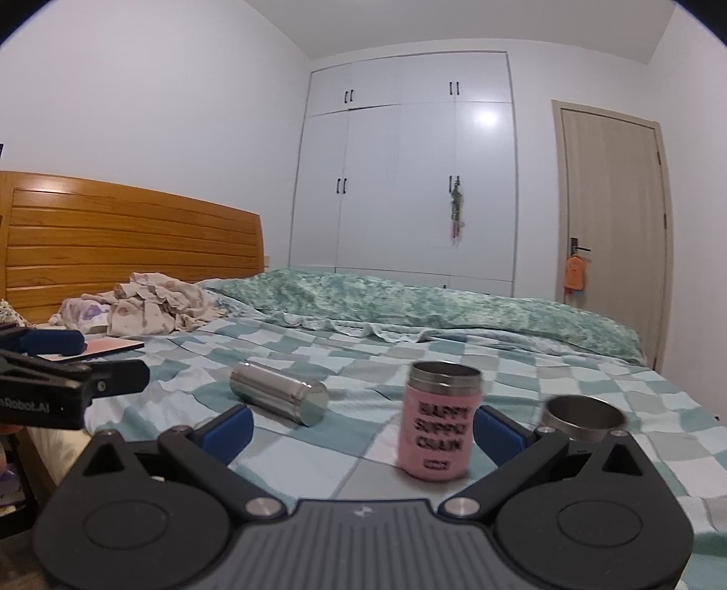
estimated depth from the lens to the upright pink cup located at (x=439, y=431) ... 30.5 centimetres
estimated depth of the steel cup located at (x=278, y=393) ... 43.9 centimetres
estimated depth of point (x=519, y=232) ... 200.1 centimetres
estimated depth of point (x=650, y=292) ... 168.4 centimetres
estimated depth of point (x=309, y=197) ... 252.6 centimetres
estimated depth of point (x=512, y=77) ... 183.1 centimetres
